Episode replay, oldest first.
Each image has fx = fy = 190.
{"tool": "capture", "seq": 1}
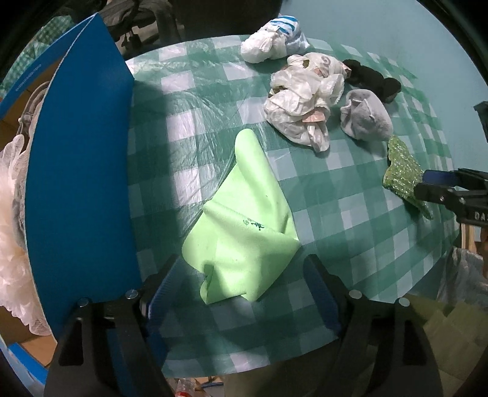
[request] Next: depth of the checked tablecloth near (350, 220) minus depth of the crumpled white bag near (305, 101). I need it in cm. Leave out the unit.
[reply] 2.6
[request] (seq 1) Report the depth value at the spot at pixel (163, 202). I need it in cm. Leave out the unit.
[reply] 14.7
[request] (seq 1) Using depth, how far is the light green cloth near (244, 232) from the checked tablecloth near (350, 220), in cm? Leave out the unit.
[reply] 10.6
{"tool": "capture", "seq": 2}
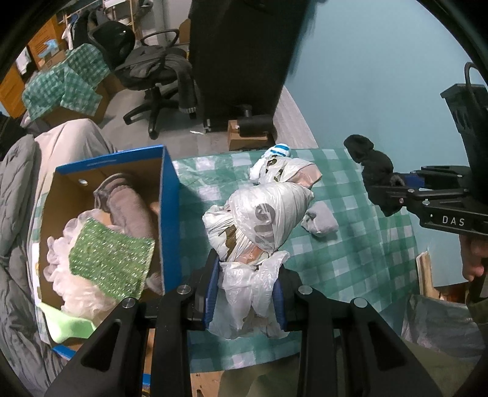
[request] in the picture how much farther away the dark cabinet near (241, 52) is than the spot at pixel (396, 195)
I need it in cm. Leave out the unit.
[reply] 53.5
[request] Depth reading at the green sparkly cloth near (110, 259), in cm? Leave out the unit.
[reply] 15.7
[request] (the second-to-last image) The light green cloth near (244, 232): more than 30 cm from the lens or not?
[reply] no
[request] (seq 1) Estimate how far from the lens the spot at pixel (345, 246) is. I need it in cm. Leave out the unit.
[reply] 15.5
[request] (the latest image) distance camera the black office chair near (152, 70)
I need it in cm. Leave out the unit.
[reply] 72.5
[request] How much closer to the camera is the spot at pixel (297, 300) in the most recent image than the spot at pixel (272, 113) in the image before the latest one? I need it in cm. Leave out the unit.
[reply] 7.2
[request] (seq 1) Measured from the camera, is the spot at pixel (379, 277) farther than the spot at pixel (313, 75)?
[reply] yes
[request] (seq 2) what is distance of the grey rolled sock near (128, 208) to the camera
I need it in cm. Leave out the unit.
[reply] 21.8
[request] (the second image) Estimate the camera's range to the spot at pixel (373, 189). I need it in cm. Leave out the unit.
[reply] 14.7
